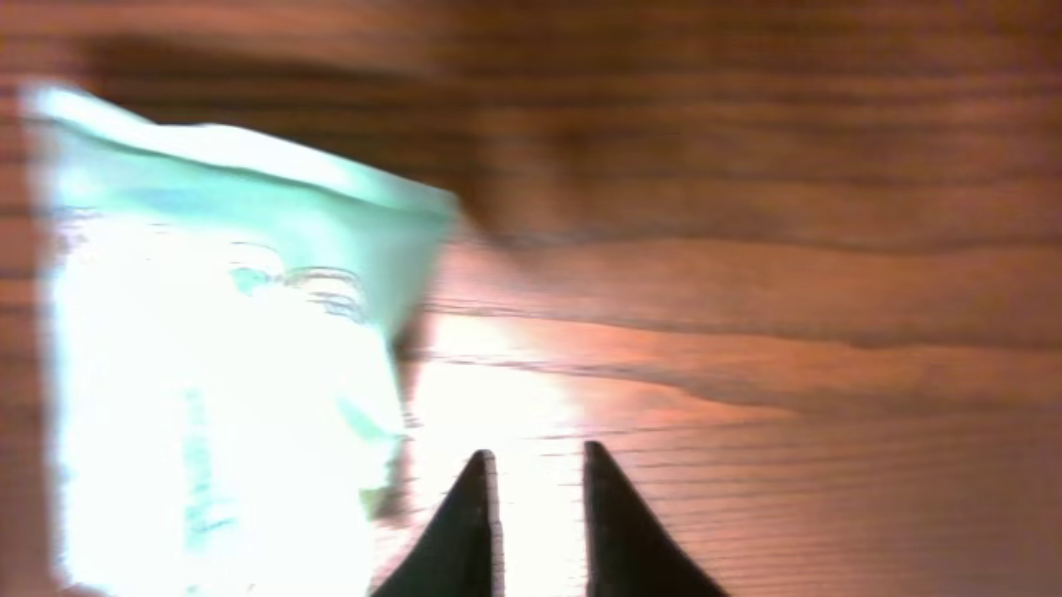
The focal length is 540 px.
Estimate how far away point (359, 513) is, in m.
0.151
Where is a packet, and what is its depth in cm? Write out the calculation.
Position in the image: (238, 267)
Opposite edges: (45, 330), (400, 413)
Apparent size = √((400 − 45)² + (413 − 330)²) = 365 px
True size ≈ 9.1 cm
Depth = focal length × true size / apparent size = 540 × 9.1 / 365 = 13.5 cm
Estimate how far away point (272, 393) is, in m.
0.138
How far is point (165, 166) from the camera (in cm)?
12.1
